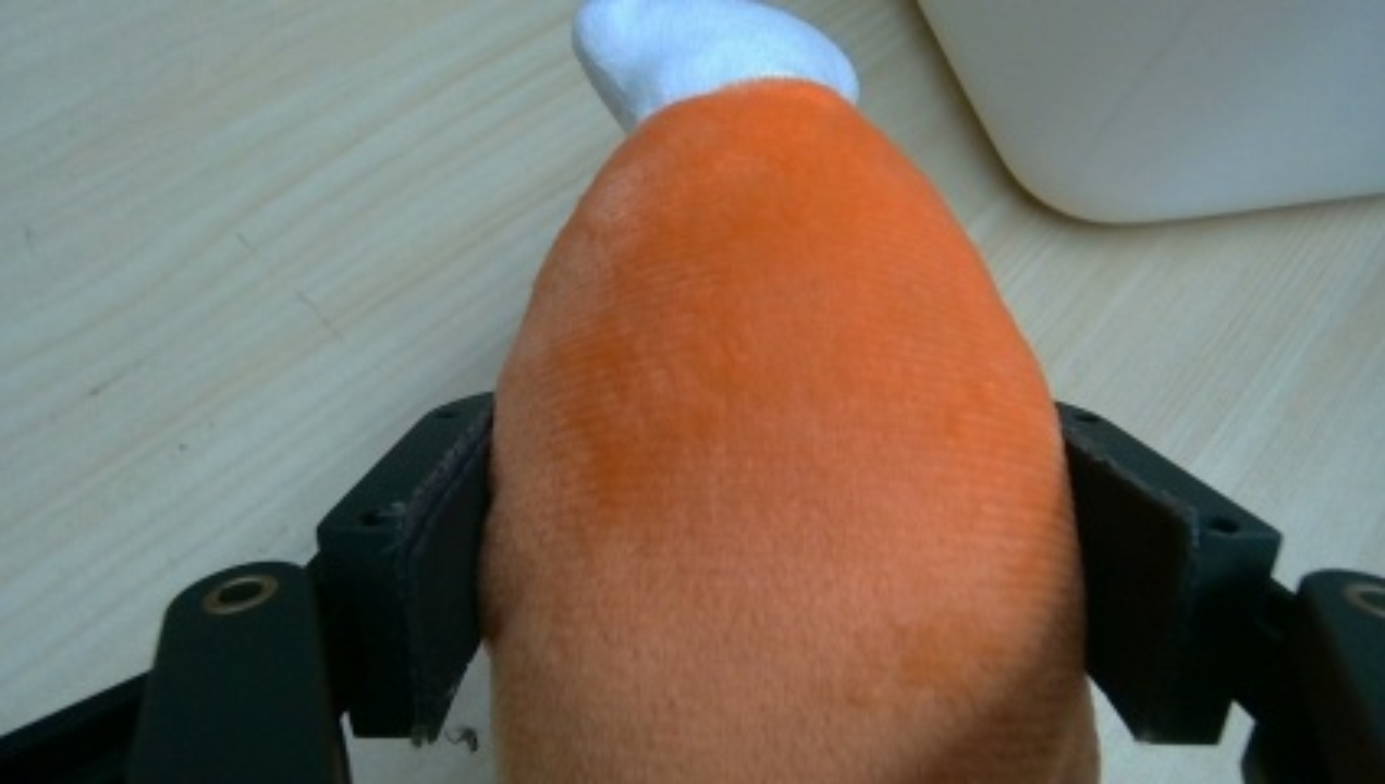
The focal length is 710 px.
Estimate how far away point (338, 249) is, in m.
0.185
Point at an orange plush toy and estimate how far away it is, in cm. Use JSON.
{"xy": [782, 589], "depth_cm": 6.2}
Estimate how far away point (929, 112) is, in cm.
22.2
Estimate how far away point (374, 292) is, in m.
0.181
